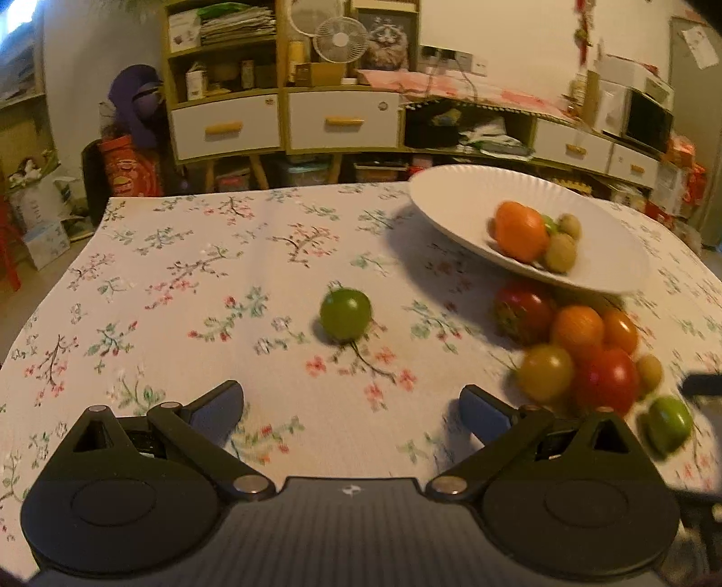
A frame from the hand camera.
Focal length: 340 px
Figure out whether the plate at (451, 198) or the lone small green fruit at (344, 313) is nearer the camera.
the lone small green fruit

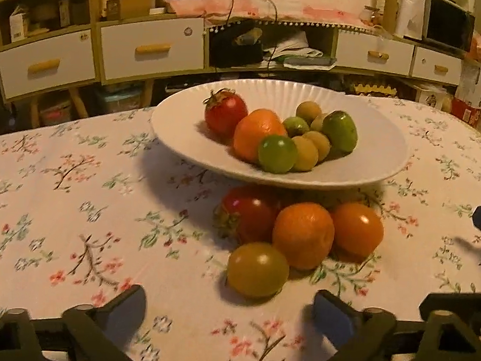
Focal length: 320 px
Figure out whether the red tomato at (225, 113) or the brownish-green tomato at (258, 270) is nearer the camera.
the brownish-green tomato

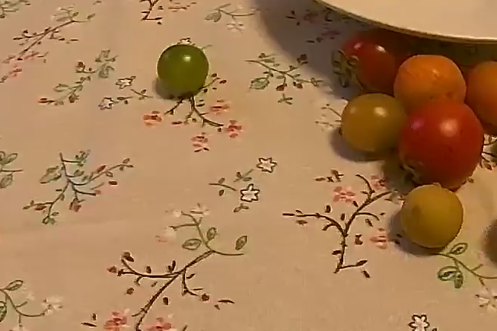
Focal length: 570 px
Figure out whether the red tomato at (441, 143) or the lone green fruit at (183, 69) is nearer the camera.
the red tomato

